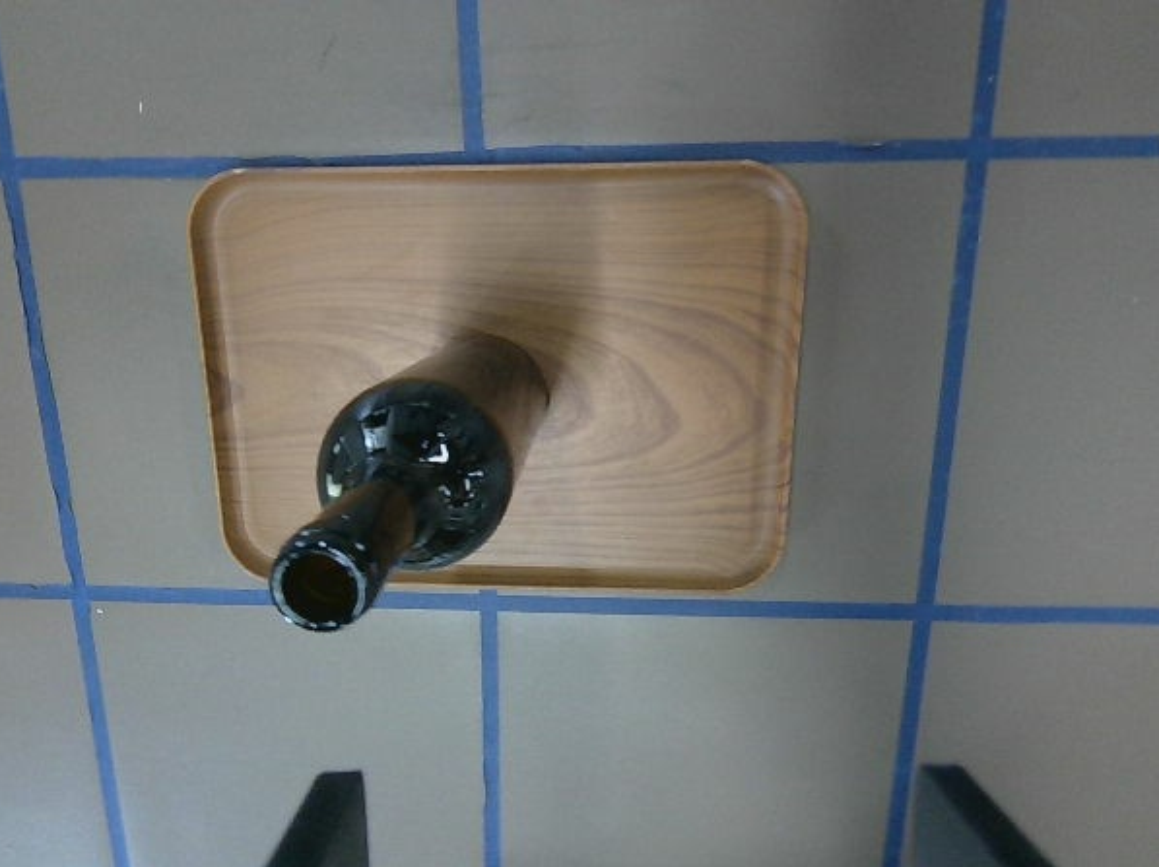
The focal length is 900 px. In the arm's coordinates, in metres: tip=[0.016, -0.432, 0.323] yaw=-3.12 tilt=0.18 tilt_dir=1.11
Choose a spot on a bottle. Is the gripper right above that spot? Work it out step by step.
Bottle: at (424, 456)
Spot straight below the gripper: (637, 414)
Gap right in the image ≈ -0.074 m
Gap up in the image ≈ 0.021 m (measured parallel to the ground, though from here the point appears below the landing spot)
Image right, in the arm's axes = (cos(yaw), sin(yaw)) = (cos(-3.12), sin(-3.12)) = (-1.000, -0.022)
Image up, in the arm's axes = (-sin(yaw), cos(yaw)) = (0.022, -1.000)
Move = gap right × image right + gap up × image up = -0.074 × (-1.000, -0.022) + 0.021 × (0.022, -1.000) = (0.074, -0.019) m
New position = tip + move = (0.016, -0.432) + (0.074, -0.019) = (0.090, -0.451) m
Distance to move = √(0.074² + (-0.019)²) = 0.076 m
Lined up (within 0.02 m)? 0.076 ≥ 0.02, so no
